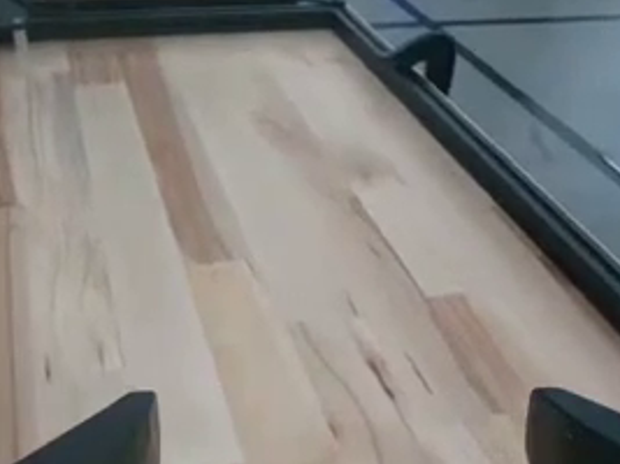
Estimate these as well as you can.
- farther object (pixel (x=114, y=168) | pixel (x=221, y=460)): pixel (x=114, y=168)
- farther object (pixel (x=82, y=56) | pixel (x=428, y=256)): pixel (x=82, y=56)
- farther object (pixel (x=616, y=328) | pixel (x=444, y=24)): pixel (x=444, y=24)
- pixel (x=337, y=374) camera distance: 38.1 centimetres
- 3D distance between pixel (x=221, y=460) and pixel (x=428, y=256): 20.4 centimetres
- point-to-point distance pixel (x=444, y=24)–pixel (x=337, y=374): 321.3 centimetres
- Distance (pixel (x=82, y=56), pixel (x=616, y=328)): 50.8 centimetres
